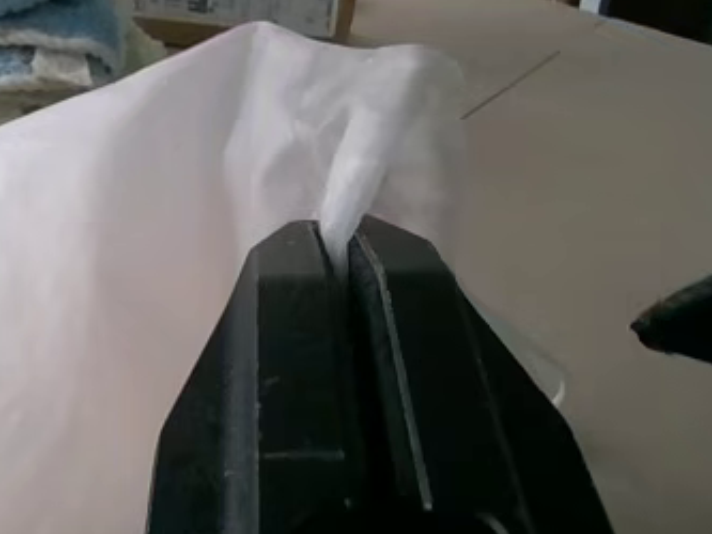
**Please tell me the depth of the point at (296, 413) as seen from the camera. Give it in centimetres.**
6.4 centimetres

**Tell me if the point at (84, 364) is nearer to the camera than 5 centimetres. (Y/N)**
N

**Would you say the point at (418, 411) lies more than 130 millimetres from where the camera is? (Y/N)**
N

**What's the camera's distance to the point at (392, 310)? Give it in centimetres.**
7.4 centimetres

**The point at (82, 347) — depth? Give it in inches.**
4.1 inches

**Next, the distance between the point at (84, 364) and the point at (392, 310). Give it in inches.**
1.8 inches

